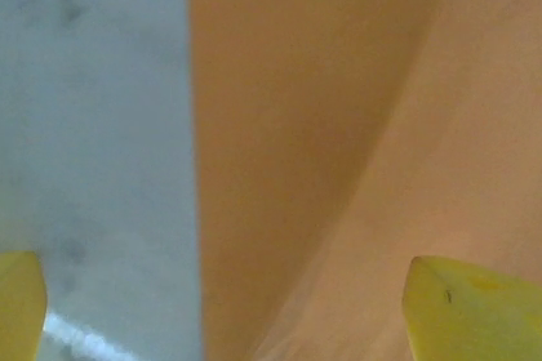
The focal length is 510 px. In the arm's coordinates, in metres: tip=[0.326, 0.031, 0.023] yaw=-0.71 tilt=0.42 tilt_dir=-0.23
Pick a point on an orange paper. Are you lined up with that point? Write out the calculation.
Orange paper: pixel (429, 152)
Going straight down, the gripper lands at: (205, 249)
Gap right in the picture: about 0.055 m
Gap up in the picture: about 0.014 m
Picture right, in the arm's axes = (cos(yaw), sin(yaw)) = (cos(-0.71), sin(-0.71)) = (0.758, -0.652)
Picture up, in the arm's axes = (-sin(yaw), cos(yaw)) = (0.652, 0.758)
Move = gap right * picture right + gap up * picture up = 0.055 * (0.758, -0.652) + 0.014 * (0.652, 0.758) = (0.051, -0.025) m
Goal = tip + move = (0.326, 0.031) + (0.051, -0.025) = (0.377, 0.006) m
Distance to move = sqrt(0.051^2 + (-0.025)^2) = 0.057 m
Lined up (within 0.02 m)? 0.057 >= 0.02, so no
